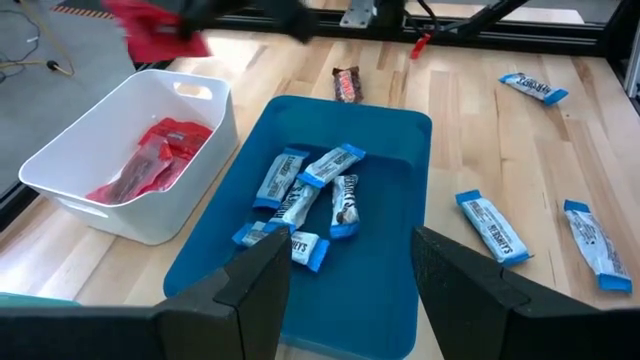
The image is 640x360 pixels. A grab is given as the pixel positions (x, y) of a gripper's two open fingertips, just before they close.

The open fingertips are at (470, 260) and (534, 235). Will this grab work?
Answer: Yes

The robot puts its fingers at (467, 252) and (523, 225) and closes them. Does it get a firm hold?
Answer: Yes

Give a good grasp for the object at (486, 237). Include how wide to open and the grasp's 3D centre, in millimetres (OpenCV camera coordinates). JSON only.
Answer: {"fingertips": [[466, 235], [510, 220]], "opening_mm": 52, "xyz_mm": [169, 46, 328]}

